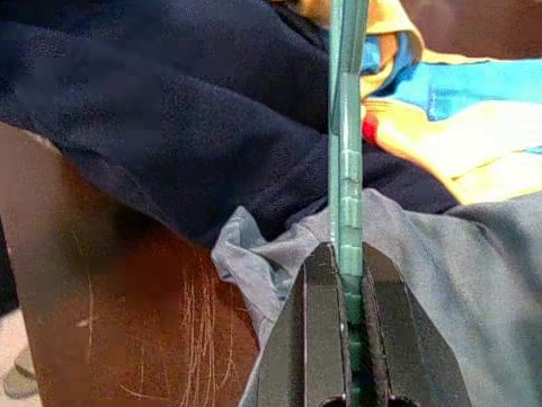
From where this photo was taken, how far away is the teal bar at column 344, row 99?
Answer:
10.2 centimetres
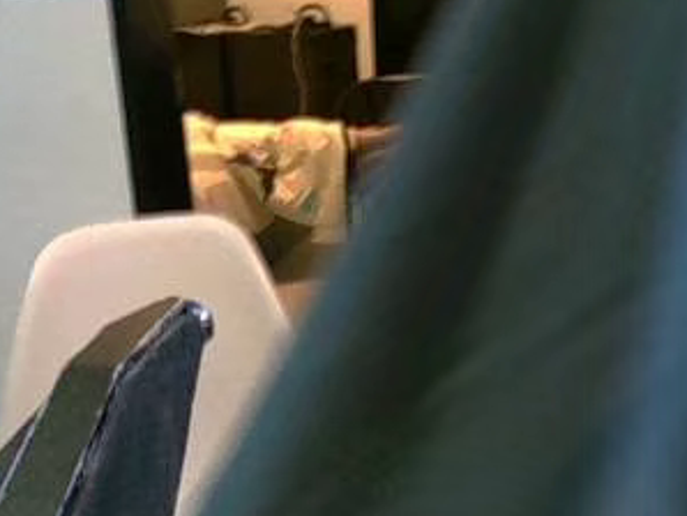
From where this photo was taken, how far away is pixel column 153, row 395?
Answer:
9.2 centimetres
